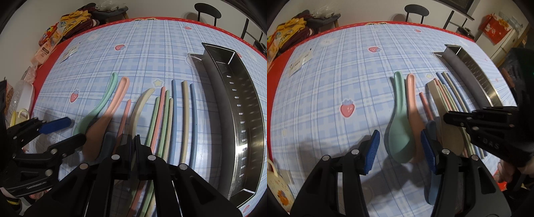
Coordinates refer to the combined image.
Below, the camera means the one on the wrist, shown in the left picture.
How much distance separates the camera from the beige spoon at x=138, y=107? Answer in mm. 146 mm
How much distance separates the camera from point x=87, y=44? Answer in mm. 272 mm
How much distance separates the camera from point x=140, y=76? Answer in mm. 172 mm
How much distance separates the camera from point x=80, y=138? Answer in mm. 116 mm
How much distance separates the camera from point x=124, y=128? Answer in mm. 148 mm
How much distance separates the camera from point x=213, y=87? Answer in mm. 130 mm
